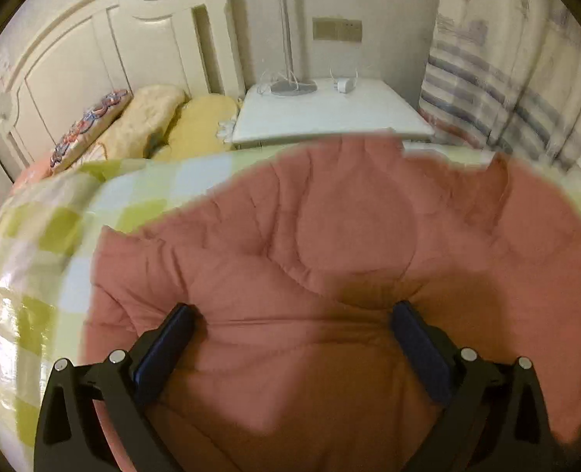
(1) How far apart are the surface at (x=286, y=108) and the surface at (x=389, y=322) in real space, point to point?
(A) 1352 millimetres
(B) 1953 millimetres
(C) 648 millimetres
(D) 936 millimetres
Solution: C
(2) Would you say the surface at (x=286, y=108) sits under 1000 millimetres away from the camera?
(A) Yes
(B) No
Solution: A
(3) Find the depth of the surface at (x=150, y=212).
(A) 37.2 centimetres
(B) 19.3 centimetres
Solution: B
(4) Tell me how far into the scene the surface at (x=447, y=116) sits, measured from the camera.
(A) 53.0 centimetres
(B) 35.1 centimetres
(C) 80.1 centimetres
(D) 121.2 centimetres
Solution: A
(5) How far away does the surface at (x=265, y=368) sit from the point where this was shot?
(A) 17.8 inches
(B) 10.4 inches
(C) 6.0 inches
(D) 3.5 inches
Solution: D
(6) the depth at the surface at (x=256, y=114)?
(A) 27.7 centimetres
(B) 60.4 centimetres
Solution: B
